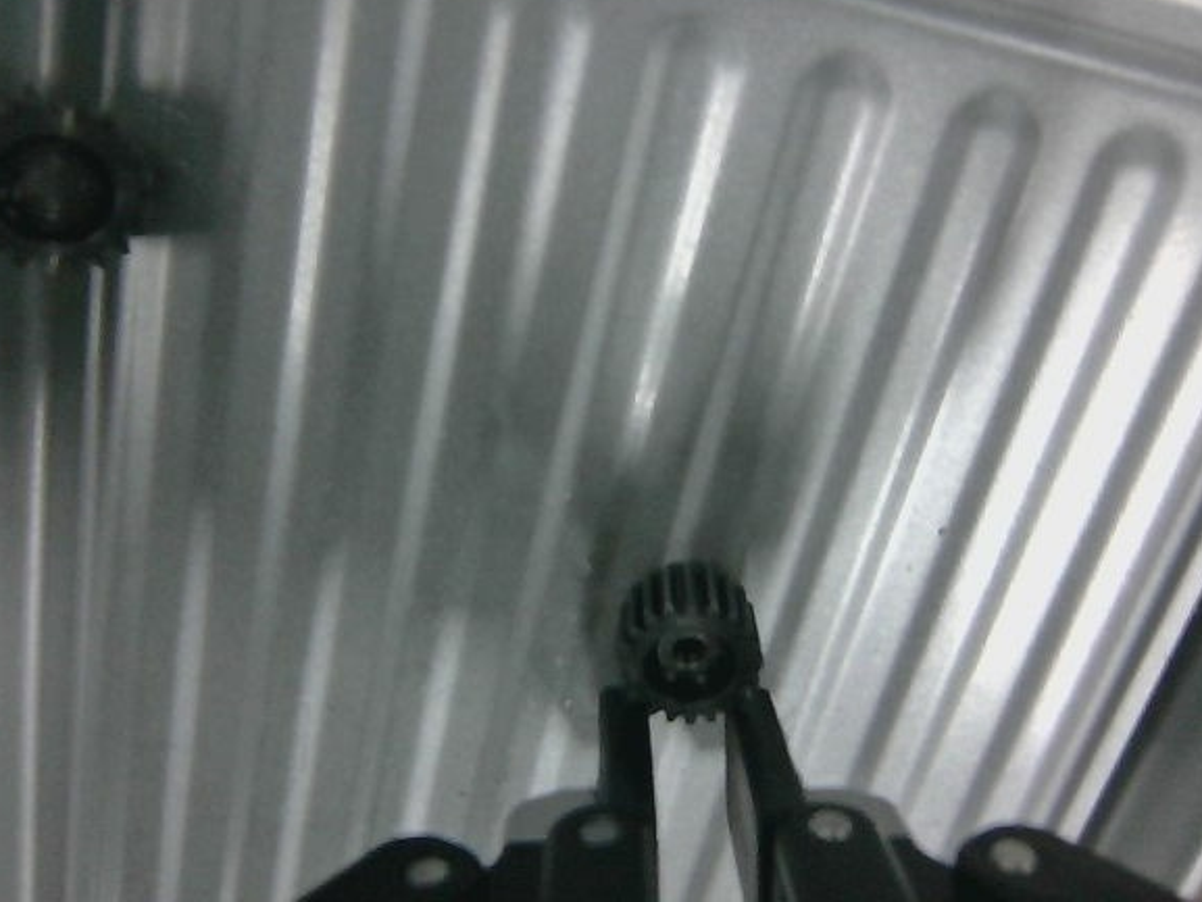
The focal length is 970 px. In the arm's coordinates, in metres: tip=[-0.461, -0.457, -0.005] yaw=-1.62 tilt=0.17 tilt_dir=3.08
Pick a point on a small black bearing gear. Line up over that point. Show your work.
Small black bearing gear: at (686, 640)
Where the gripper would land: (685, 745)
Error right in the image ≈ 0.000 m
Error up in the image ≈ 0.024 m
Image right, in the arm's axes = (cos(yaw), sin(yaw)) = (cos(-1.62), sin(-1.62)) = (-0.049, -0.999)
Image up, in the arm's axes = (-sin(yaw), cos(yaw)) = (0.999, -0.049)
Move = error right * image right + error up * image up = 0.000 * (-0.049, -0.999) + 0.024 * (0.999, -0.049) = (0.024, -0.001) m
Goal = tip + move = (-0.461, -0.457) + (0.024, -0.001) = (-0.437, -0.458) m
Distance to move = sqrt(0.024^2 + (-0.001)^2) = 0.024 m
Lined up to begin with (within 0.02 m)? 0.024 >= 0.02, so no
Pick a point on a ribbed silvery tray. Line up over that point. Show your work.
Ribbed silvery tray: at (984, 319)
Where the gripper would land: (685, 745)
Error right in the image ≈ 0.043 m
Error up in the image ≈ 0.072 m
Image right, in the arm's axes = (cos(yaw), sin(yaw)) = (cos(-1.62), sin(-1.62)) = (-0.049, -0.999)
Image up, in the arm's axes = (-sin(yaw), cos(yaw)) = (0.999, -0.049)
Move = error right * image right + error up * image up = 0.043 * (-0.049, -0.999) + 0.072 * (0.999, -0.049) = (0.070, -0.046) m
Goal = tip + move = (-0.461, -0.457) + (0.070, -0.046) = (-0.391, -0.503) m
Distance to move = sqrt(0.070^2 + (-0.046)^2) = 0.084 m
Lined up to begin with (within 0.02 m)? 0.084 >= 0.02, so no
